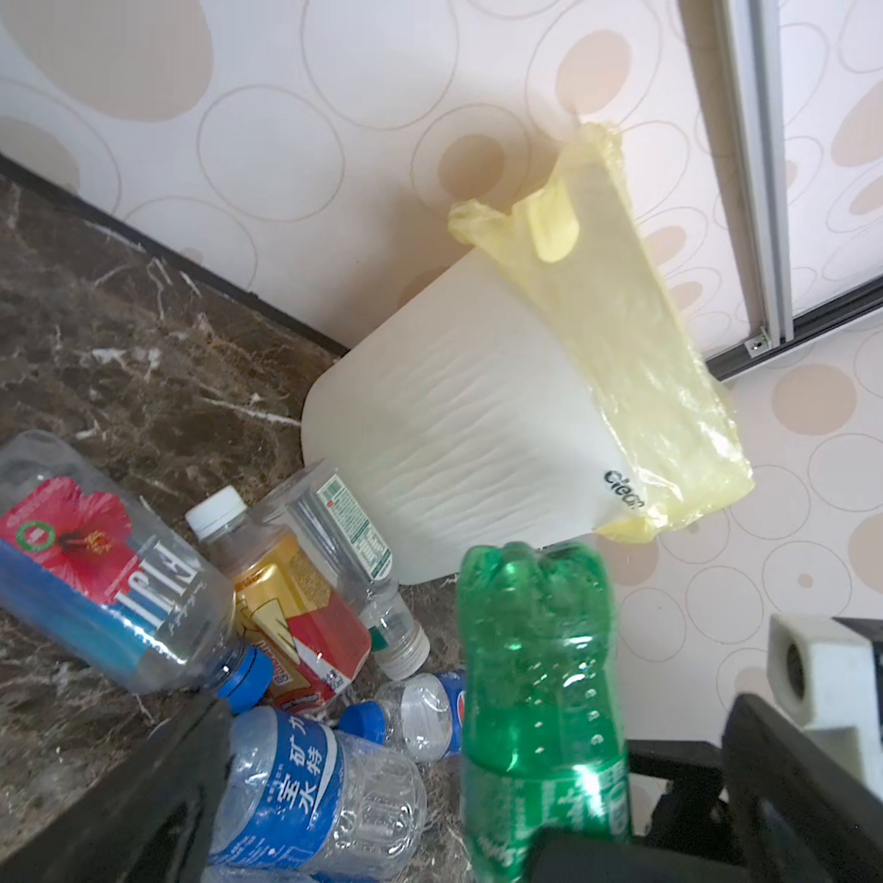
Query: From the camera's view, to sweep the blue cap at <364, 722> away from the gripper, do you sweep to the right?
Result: no
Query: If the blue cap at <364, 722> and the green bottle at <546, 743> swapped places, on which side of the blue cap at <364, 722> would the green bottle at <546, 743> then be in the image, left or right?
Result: left
